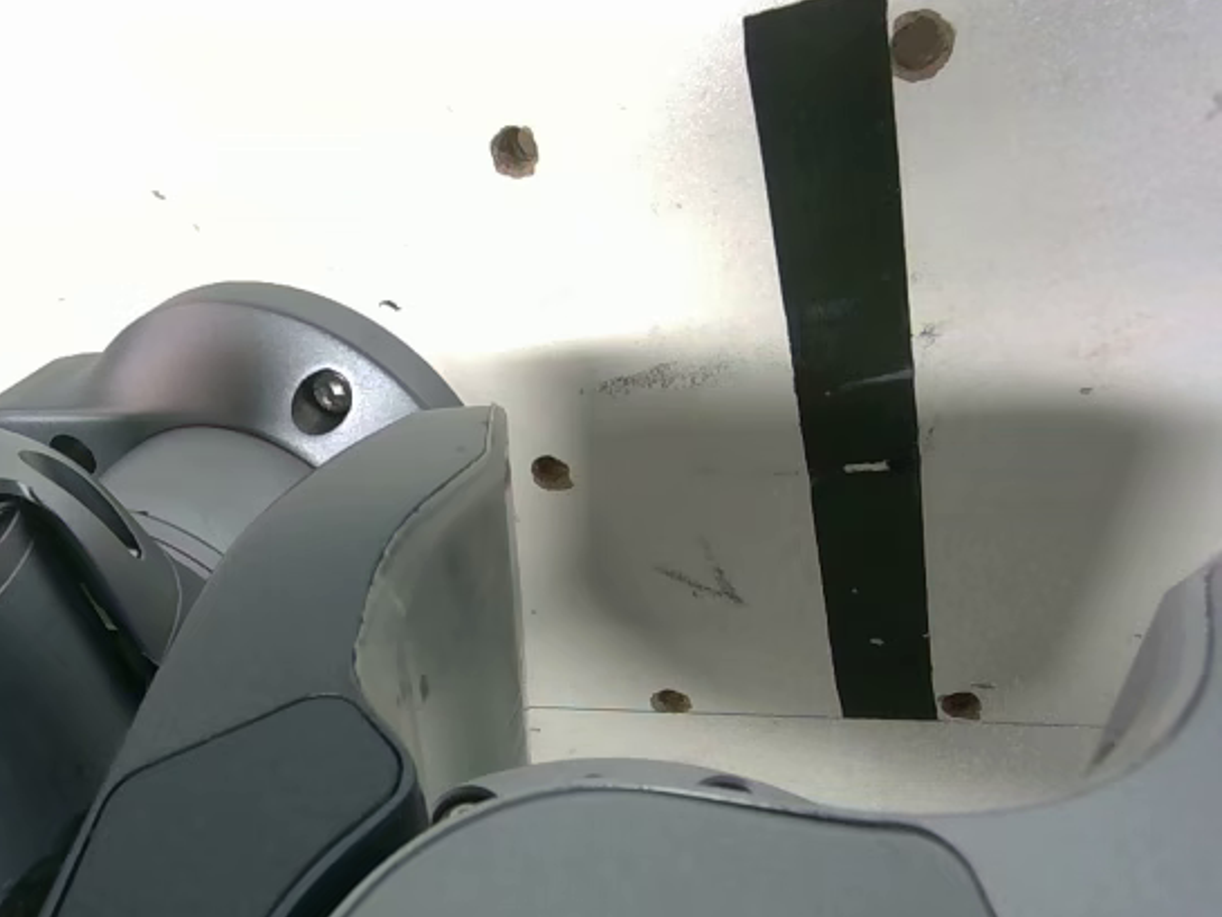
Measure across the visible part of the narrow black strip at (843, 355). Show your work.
True span ~ 1.9 cm
Endpoints: (794, 359), (908, 351)
Span in the image = sqrt((908 - 794)**2 + (359 - 351)**2) = 114 px
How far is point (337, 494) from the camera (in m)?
0.099
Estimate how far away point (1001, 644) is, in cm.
18.0
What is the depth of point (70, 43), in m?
0.165
